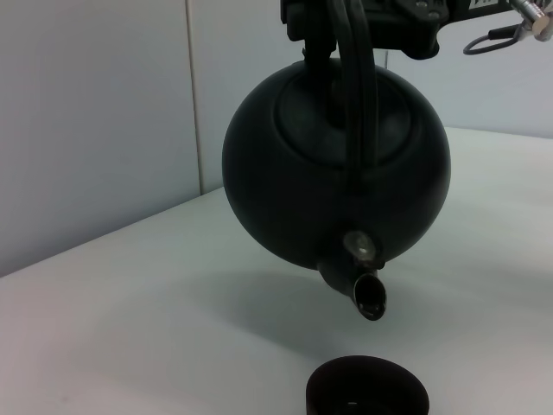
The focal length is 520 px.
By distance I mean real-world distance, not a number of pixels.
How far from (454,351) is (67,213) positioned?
1.010 ft

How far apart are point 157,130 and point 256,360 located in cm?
26.2

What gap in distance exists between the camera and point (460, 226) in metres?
0.447

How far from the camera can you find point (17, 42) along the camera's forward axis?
36.9 cm

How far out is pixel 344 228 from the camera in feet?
0.762

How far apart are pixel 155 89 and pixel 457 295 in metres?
0.302

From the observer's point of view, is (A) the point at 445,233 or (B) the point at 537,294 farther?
(A) the point at 445,233

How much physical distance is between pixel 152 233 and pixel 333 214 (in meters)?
0.257

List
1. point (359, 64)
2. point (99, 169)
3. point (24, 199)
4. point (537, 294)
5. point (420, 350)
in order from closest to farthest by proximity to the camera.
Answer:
point (359, 64), point (420, 350), point (537, 294), point (24, 199), point (99, 169)

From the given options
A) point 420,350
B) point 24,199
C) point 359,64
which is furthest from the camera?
point 24,199

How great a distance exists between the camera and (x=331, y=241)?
23.4 centimetres

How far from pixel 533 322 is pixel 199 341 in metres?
0.198

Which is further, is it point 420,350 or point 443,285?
point 443,285

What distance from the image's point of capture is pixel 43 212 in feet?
1.355

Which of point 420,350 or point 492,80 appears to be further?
point 492,80

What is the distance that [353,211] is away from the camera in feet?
0.756

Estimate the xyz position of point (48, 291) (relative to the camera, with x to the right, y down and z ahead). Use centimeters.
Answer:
(-15.4, 5.7, 36.8)

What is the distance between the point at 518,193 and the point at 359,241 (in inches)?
14.15

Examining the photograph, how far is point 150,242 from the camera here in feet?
1.438

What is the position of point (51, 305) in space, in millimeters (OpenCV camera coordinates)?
(-145, 63, 351)

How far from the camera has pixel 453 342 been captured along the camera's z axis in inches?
11.80

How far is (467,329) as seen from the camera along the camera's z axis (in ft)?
1.020

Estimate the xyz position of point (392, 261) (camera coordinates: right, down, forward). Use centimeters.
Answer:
(9.1, 3.9, 39.3)
